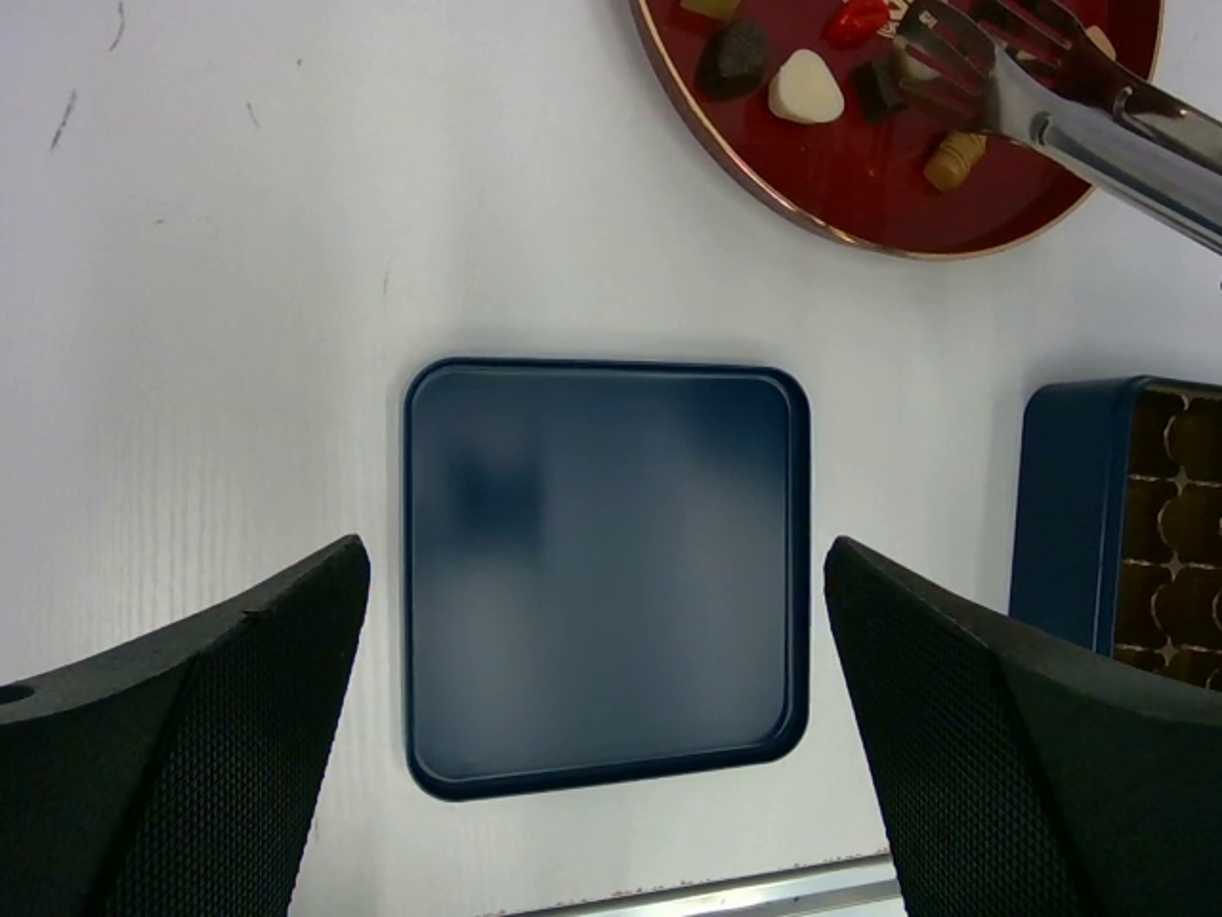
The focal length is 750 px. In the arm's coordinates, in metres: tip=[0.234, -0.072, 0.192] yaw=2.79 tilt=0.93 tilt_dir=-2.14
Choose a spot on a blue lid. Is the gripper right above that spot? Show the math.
Blue lid: at (608, 629)
Where the gripper would land: (485, 514)
Error right in the image ≈ 0.054 m
Error up in the image ≈ -0.052 m
Image right, in the arm's axes = (cos(yaw), sin(yaw)) = (cos(2.79), sin(2.79)) = (-0.939, 0.344)
Image up, in the arm's axes = (-sin(yaw), cos(yaw)) = (-0.344, -0.939)
Move = error right · image right + error up · image up = 0.054 · (-0.939, 0.344) + (-0.052) · (-0.344, -0.939) = (-0.033, 0.067) m
New position = tip + move = (0.234, -0.072) + (-0.033, 0.067) = (0.201, -0.005) m
Distance to move = √((-0.033)² + 0.067²) = 0.075 m
Lined up (within 0.02 m)? 0.075 ≥ 0.02, so no
